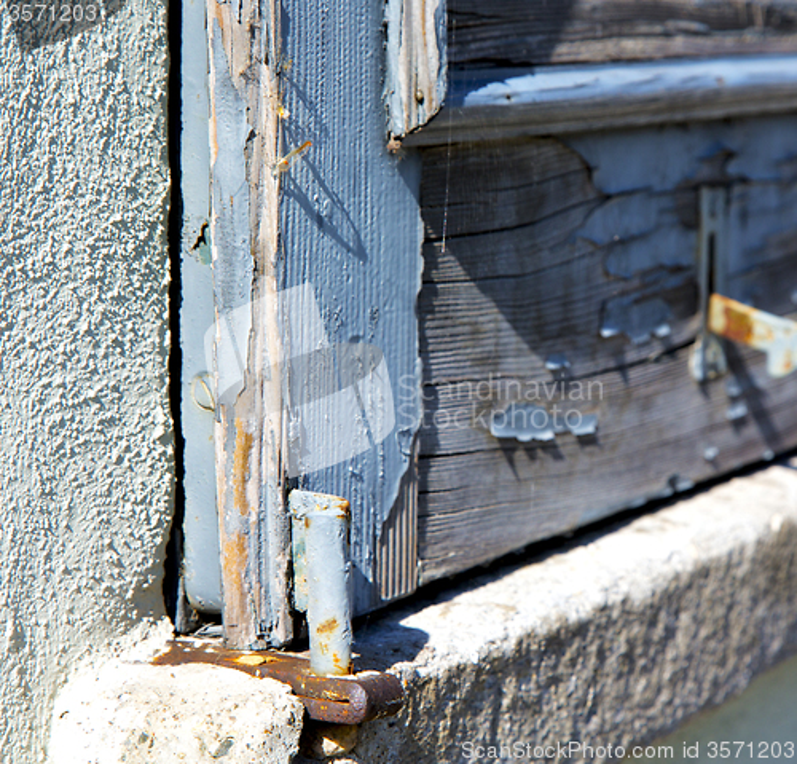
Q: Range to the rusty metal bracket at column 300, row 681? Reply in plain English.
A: About 52.9 centimetres.
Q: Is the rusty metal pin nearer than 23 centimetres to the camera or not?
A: No
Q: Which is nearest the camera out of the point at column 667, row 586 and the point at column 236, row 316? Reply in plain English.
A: That's the point at column 236, row 316.
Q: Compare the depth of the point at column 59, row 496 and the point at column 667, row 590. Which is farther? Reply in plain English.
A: It would be the point at column 667, row 590.
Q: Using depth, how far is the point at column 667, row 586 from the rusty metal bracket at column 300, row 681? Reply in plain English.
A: I get 26.7 centimetres.
